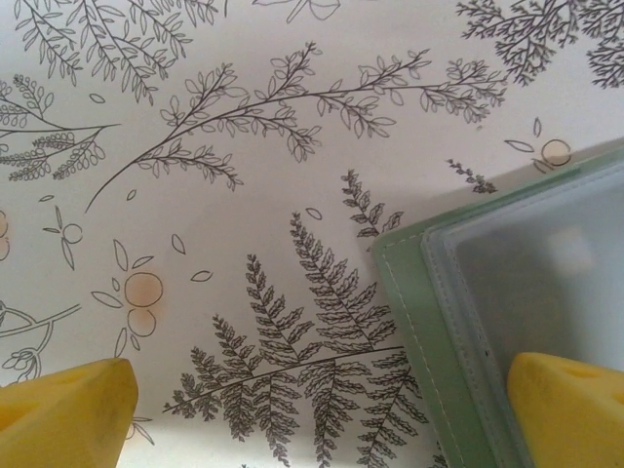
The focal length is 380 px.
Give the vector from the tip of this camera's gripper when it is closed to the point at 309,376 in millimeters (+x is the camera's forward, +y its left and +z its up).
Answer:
(16, 3, -7)

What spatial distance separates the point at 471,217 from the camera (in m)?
0.102

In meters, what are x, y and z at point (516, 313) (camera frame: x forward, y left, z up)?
(0.100, -0.053, -0.021)

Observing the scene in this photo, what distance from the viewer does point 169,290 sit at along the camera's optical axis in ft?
0.381

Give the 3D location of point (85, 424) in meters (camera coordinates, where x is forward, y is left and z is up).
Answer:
(0.075, 0.046, -0.038)

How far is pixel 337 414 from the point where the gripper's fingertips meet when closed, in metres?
0.023

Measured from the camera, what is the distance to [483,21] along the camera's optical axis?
0.106m

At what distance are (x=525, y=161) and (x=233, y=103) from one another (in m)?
0.085

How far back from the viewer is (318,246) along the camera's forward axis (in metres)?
0.110

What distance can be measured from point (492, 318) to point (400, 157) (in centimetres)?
5.0

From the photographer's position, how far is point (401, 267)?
0.106m

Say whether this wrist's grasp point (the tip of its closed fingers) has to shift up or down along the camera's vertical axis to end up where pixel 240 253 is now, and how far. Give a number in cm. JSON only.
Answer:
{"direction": "up", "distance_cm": 2.9}

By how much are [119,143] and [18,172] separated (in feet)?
0.123

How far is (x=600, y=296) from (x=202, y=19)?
0.454 ft

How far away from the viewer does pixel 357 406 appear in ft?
0.352

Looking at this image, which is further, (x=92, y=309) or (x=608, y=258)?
(x=92, y=309)

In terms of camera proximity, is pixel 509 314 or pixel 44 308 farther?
pixel 44 308

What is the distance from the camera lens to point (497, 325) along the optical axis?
3.94 inches

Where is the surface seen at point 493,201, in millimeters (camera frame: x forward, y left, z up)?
(102, -48, 9)

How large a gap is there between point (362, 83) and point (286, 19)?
31 mm

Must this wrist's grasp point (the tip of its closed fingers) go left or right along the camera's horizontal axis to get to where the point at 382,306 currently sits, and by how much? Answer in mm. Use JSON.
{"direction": "right", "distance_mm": 17}

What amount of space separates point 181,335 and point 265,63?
8.6 cm

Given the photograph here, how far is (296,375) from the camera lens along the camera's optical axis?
11.0 cm

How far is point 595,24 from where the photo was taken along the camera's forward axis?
102mm
